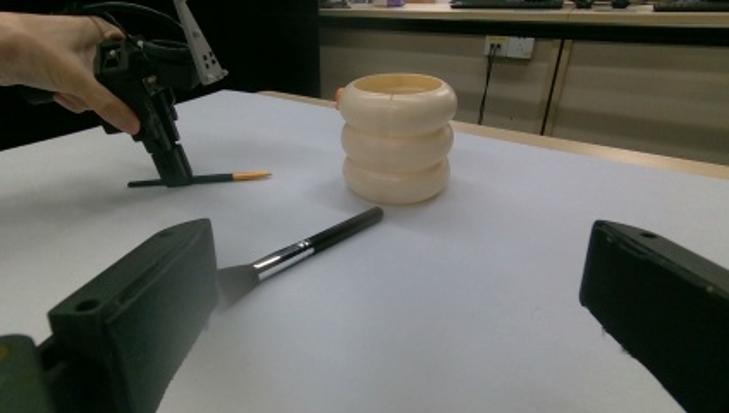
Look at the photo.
The real-world width of the cream ribbed holder is close to 9.8 centimeters.
